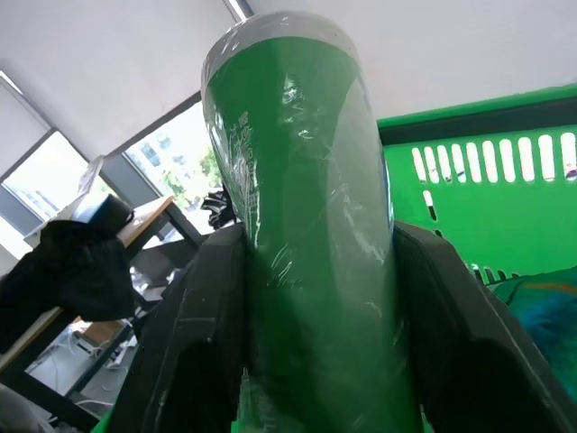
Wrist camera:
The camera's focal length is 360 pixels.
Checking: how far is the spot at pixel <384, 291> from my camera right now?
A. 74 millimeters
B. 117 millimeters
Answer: A. 74 millimeters
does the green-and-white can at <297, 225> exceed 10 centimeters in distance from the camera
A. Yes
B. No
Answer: B. No
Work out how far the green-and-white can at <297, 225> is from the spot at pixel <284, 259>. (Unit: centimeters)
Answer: 0.8 centimeters.
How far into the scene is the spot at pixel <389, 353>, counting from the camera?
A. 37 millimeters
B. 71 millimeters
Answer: B. 71 millimeters
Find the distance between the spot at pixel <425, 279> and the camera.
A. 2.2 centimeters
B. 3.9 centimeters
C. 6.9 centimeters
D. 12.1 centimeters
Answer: C. 6.9 centimeters
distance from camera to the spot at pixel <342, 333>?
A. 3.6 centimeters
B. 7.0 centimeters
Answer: B. 7.0 centimeters
